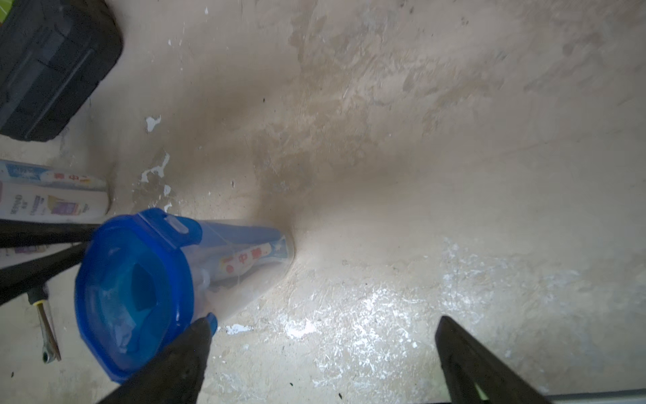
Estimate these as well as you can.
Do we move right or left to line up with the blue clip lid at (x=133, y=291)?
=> Left
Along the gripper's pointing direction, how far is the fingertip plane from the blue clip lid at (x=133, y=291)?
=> 3.0 cm
